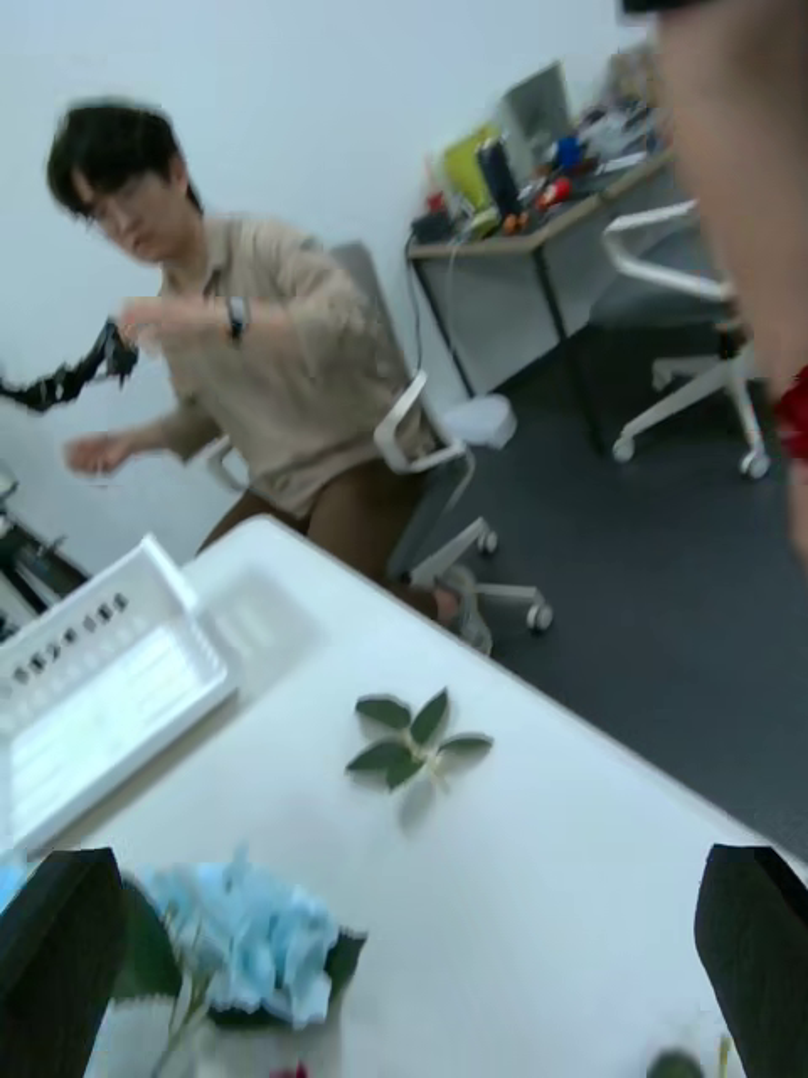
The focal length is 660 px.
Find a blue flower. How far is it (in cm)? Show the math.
Pixel: (251, 937)
Edge pixels: (216, 865), (306, 1023)
Span in pixels = sqrt((306 - 216)^2 + (1023 - 865)^2) = 182 px
Actual span ≈ 11.8 cm
Distance from the camera = focal length * actual span / span in pixels = 660 * 11.8 / 182 = 42.8 cm
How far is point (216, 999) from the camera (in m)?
0.406
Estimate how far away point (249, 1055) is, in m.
0.422
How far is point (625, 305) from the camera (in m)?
1.709
